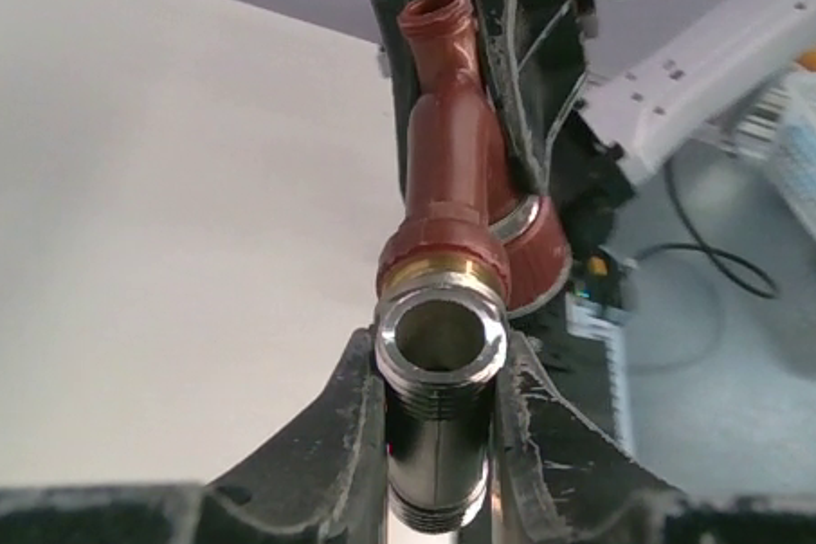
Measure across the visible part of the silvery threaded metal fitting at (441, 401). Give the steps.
True span ≈ 4.8 cm
Edges: (441, 272), (441, 532)
Apparent span = 532 - 272 = 260 px
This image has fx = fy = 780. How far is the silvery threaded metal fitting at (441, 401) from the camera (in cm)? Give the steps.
Distance = focal length × true span / apparent span = 780 × 4.8 / 260 = 14.4 cm
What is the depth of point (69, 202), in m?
0.545
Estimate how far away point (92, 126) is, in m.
0.596
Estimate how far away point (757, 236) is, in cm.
78.9
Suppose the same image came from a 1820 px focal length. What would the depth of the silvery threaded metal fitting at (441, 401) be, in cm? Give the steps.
Distance = focal length × true span / apparent span = 1820 × 4.8 / 260 = 33.6 cm
